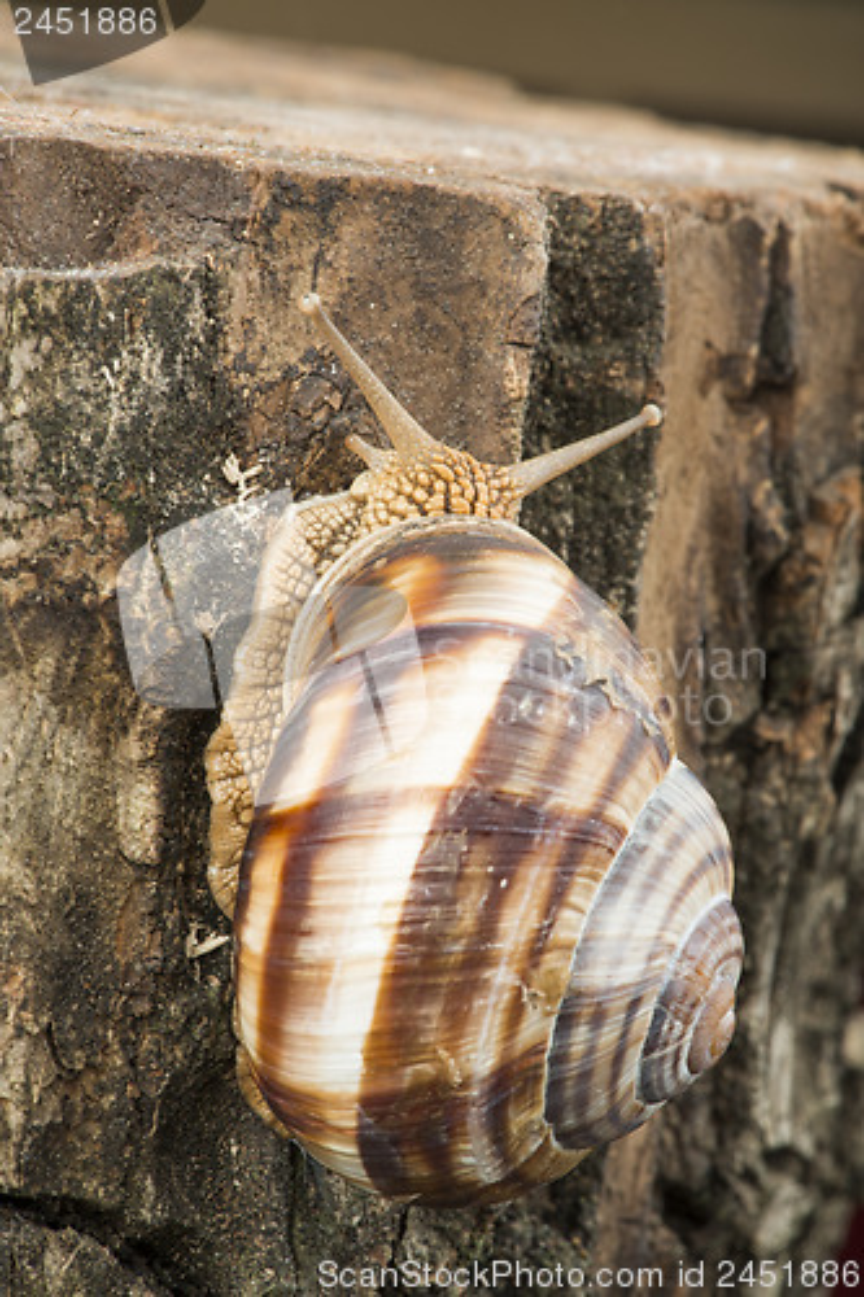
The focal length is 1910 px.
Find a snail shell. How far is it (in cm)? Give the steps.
Location: (473, 875)
Edge pixels: (457, 517), (483, 1202)
Span in pixels = √((483 - 457)² + (1202 - 517)²) = 685 px
Physical span ≈ 3.9 cm
Distance from the camera = focal length · physical span / span in pixels = 1910 · 3.9 / 685 = 10.9 cm
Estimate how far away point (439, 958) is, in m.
0.11
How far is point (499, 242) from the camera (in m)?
0.13
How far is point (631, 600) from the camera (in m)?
0.14
